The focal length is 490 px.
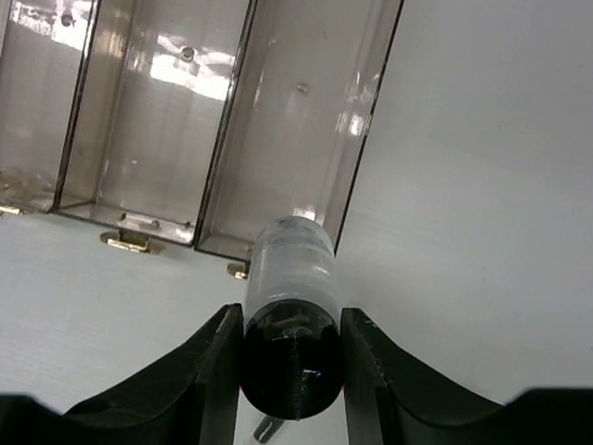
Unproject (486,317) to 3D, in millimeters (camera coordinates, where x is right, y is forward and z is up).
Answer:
(137, 348, -69)

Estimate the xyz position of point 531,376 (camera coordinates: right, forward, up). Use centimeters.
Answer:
(17.5, 35.5, -11.4)

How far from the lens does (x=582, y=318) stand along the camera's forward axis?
35.2 cm

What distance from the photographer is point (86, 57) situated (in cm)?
25.9

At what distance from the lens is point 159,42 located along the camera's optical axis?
0.317 metres

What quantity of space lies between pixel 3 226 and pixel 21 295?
0.049 metres

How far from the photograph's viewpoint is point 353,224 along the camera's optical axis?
33.7 cm

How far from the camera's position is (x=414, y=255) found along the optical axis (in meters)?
0.341

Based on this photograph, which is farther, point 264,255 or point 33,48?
point 33,48

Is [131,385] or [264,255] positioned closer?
[131,385]

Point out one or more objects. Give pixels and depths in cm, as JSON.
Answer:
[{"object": "black-capped vial", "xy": [292, 263], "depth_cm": 16.6}]

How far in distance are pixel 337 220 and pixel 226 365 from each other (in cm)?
22.8

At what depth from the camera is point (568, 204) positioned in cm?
34.3

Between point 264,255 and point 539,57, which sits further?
point 539,57

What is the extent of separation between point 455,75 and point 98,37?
0.762 feet

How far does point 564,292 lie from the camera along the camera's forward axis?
13.76 inches

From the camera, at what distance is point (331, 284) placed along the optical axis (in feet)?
0.533

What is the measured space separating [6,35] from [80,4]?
51 mm
